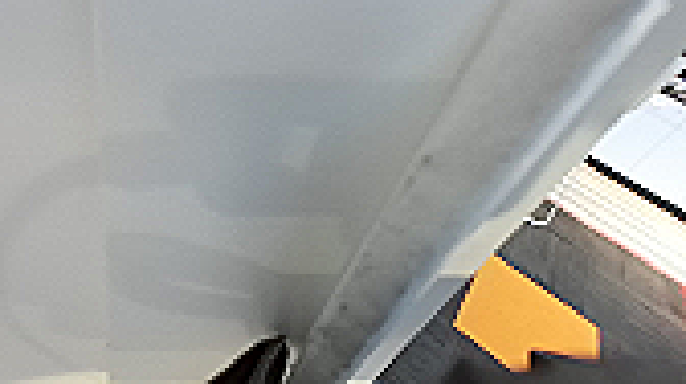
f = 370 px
the surface at column 622, row 308 depth (from camera) = 2.02 meters
the surface at column 639, row 259 distance to camera = 2.51 meters
the surface at column 606, row 267 z distance from camera = 2.30 meters
measured distance the surface at column 581, row 304 to the surface at column 479, row 283 = 0.67 meters
